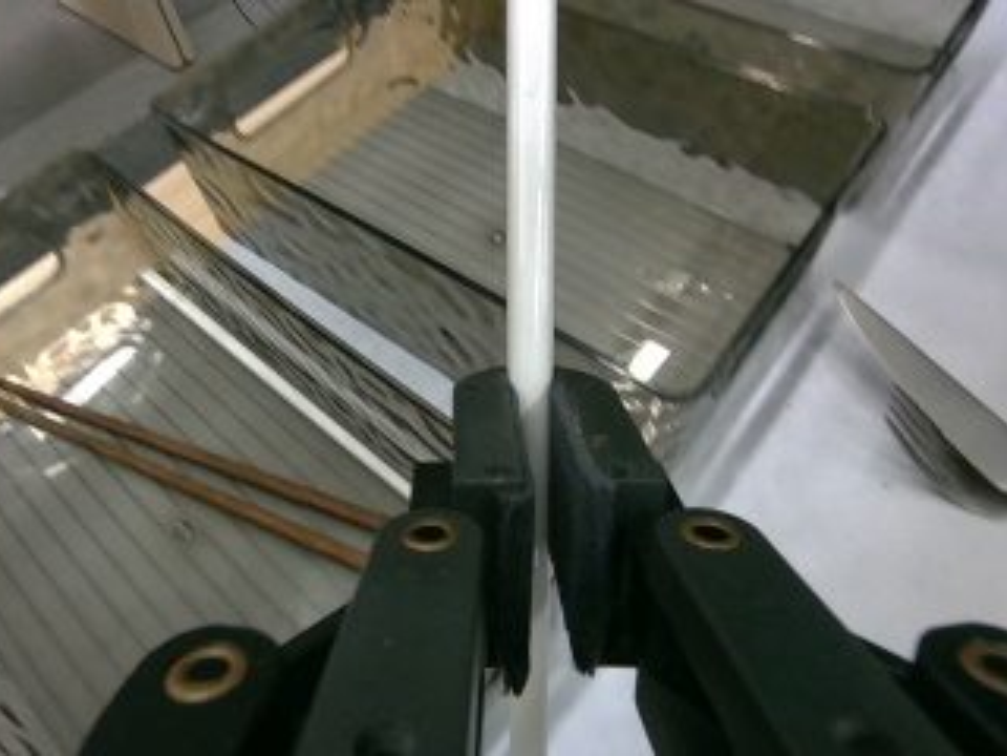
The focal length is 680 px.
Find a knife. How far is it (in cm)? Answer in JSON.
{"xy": [999, 448], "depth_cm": 24.3}
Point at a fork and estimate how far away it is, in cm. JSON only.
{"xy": [955, 477], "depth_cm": 25.0}
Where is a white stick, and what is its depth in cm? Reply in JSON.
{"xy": [530, 285], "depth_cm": 8.4}
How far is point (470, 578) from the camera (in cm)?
6.2
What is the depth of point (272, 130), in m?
0.348
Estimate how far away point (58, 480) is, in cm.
28.0
